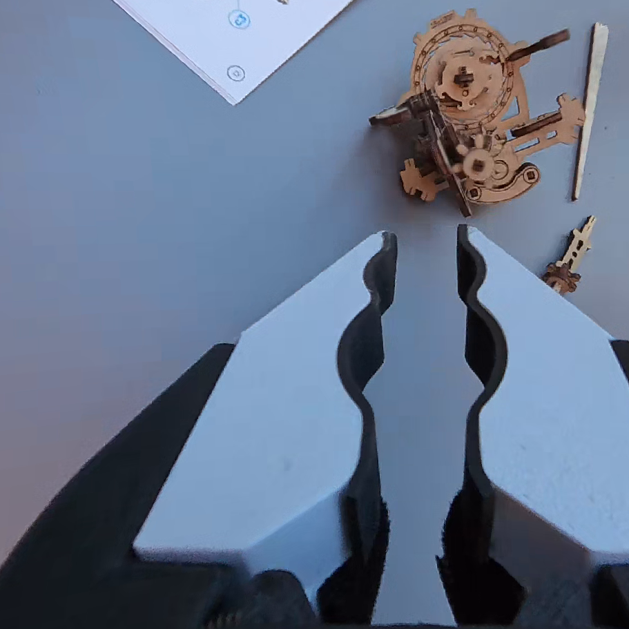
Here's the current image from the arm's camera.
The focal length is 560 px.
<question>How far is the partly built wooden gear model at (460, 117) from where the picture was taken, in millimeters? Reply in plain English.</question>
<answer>The partly built wooden gear model at (460, 117) appears at a camera distance of 214 mm.</answer>
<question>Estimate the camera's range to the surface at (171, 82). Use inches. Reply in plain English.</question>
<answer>Seen from the camera, the surface at (171, 82) lies at a depth of 8.4 in.</answer>
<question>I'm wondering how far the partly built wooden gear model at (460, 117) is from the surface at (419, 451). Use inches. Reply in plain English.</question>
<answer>Going straight from the surface at (419, 451) to the partly built wooden gear model at (460, 117) covers 5.2 in.</answer>
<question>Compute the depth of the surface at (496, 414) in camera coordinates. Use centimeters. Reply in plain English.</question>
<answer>The surface at (496, 414) sits 7.8 cm from the camera.</answer>
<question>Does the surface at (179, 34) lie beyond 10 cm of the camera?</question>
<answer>Yes</answer>
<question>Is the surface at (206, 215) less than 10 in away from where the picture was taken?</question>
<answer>Yes</answer>
